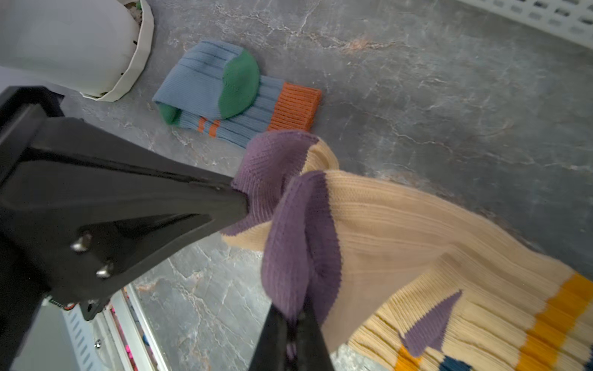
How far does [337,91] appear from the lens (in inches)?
8.48

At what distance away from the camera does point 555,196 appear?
155 mm

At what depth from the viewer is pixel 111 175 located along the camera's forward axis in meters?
0.093

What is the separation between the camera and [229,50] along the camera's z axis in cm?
25.3

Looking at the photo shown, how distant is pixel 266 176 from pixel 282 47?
16.6 cm

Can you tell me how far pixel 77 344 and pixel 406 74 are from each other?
1.563 feet

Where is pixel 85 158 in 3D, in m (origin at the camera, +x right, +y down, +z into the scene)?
(-0.081, -0.010, 0.093)

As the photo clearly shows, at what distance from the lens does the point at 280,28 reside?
0.808 feet

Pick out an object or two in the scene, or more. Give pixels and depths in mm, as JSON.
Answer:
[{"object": "blue-grey sock", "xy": [214, 96], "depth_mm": 263}]

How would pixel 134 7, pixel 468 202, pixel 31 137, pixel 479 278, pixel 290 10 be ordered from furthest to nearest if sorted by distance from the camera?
pixel 134 7, pixel 290 10, pixel 468 202, pixel 479 278, pixel 31 137

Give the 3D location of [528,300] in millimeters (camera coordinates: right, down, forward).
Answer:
(125, 57, 145)

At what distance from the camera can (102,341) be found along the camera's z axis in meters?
0.310

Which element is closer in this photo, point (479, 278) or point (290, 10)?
point (479, 278)

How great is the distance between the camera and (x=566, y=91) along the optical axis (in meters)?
0.156

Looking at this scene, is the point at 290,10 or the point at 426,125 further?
the point at 290,10

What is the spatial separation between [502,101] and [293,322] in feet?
0.612

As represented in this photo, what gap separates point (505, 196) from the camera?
0.164m

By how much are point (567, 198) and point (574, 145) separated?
0.098 feet
